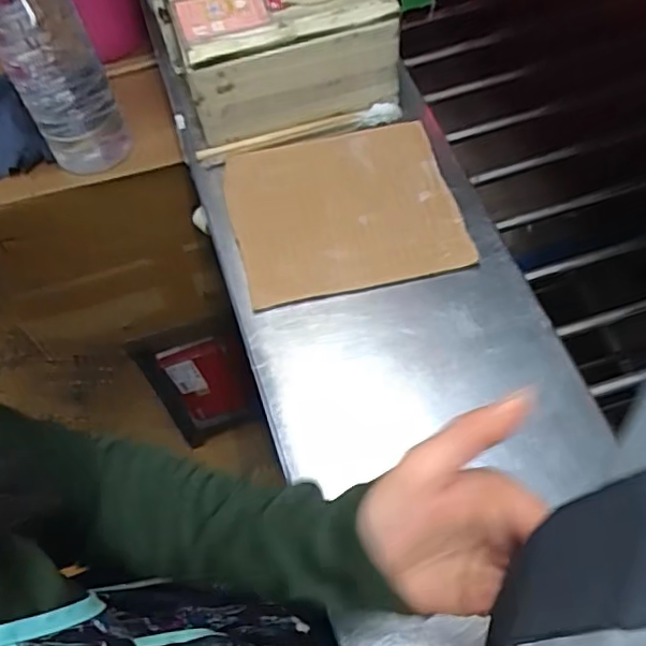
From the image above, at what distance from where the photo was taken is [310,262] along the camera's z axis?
549mm

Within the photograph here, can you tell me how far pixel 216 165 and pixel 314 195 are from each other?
0.11 metres

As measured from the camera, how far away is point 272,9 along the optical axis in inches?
24.54

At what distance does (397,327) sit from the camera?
1.681 feet

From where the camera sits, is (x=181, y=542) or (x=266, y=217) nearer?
(x=181, y=542)

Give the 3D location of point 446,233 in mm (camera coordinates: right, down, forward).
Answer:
(106, -72, 556)

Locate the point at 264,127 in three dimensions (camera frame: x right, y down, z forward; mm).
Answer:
(-53, -177, 637)

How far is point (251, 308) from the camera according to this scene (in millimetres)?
543

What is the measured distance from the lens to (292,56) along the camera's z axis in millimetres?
592

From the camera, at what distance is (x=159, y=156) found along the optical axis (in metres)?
0.76

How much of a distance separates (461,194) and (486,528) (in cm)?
38.3

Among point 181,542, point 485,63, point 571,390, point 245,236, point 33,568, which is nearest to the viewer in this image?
point 33,568

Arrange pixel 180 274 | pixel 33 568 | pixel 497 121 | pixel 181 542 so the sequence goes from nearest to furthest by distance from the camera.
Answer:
pixel 33 568, pixel 181 542, pixel 497 121, pixel 180 274

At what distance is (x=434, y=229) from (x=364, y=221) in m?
0.06

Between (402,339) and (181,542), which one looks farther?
(402,339)

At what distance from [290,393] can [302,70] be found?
0.955 feet

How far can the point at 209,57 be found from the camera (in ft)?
1.91

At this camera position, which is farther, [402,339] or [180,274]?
[180,274]

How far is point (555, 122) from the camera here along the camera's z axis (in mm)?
703

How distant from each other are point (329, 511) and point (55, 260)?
2.175 ft

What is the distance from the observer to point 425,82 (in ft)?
2.60

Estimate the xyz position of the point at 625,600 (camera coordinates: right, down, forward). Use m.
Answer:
(0.094, 0.086, 0.182)

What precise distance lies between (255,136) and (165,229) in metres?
0.25
